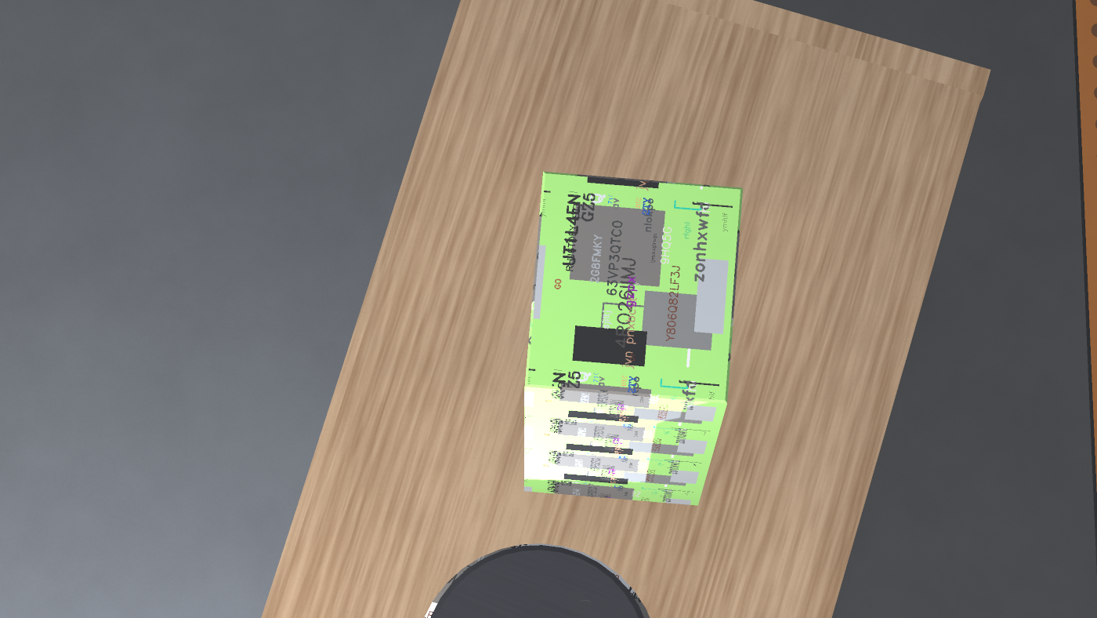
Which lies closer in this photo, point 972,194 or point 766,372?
point 766,372

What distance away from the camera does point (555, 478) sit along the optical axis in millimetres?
1340

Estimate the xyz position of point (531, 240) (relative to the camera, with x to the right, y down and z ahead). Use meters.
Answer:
(-0.006, -0.026, 1.395)

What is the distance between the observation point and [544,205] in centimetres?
119.3

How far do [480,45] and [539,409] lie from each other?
0.240 m

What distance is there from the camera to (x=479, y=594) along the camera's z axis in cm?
123.5

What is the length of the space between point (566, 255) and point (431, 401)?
0.205m

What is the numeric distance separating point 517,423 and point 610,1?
0.561ft

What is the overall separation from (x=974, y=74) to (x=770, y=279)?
0.376 ft

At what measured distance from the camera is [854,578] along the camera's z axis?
5.561 feet

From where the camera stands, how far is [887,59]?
4.631ft

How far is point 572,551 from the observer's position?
4.068 feet

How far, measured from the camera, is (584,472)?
52.11 inches

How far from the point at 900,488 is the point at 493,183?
381 mm

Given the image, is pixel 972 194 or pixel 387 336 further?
pixel 972 194

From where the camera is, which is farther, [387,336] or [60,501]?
[60,501]

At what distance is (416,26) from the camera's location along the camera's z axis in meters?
1.752

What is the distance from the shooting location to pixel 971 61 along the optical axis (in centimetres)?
175.1

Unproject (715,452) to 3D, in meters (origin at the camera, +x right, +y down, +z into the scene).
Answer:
(0.063, 0.054, 1.377)

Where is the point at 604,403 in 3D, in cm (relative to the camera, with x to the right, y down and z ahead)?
(1.8, 3.1, 119.6)

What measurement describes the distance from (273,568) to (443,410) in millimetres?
336
